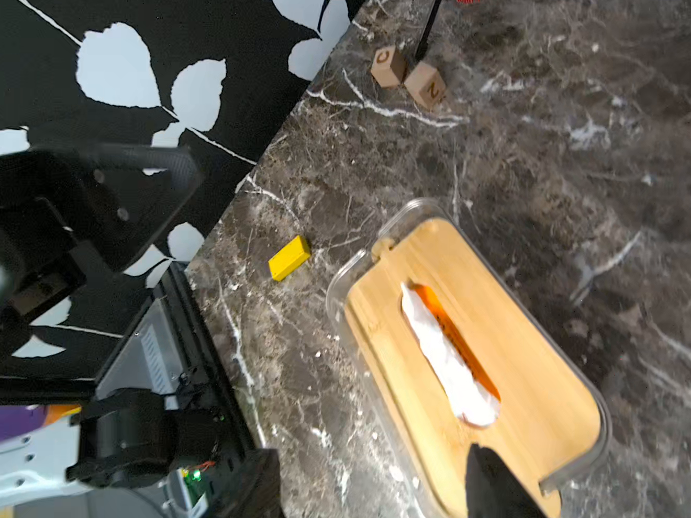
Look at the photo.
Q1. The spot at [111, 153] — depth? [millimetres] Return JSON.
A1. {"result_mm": 173}

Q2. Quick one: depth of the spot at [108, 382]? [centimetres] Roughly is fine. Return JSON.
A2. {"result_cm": 68}

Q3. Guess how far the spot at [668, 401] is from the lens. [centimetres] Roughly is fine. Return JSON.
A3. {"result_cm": 22}

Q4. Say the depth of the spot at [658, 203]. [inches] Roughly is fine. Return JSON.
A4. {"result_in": 10}

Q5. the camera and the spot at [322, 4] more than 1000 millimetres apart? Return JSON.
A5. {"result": false}

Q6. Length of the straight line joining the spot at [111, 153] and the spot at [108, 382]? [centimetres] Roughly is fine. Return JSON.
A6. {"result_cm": 66}

